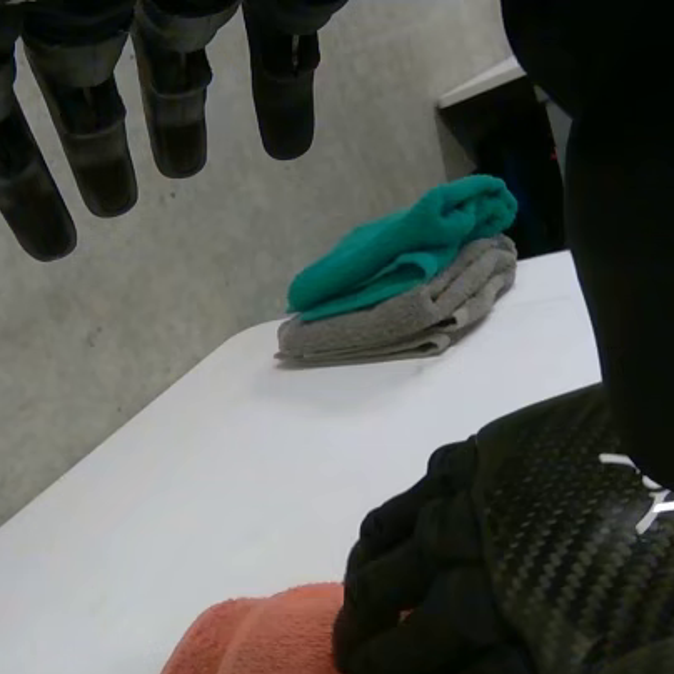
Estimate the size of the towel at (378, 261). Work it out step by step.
Physical size ≈ 24.4 cm
Opposite edges: (290, 307), (511, 193)
Apparent size = √((511 − 290)² + (307 − 193)²) = 249 px
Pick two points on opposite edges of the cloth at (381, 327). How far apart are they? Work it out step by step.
Physical size ≈ 22.5 cm
Opposite edges: (303, 361), (515, 271)
Apparent size = √((515 − 303)² + (361 − 271)²) = 230 px
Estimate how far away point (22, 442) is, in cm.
68.4
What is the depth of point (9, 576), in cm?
54.0
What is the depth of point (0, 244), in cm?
68.5
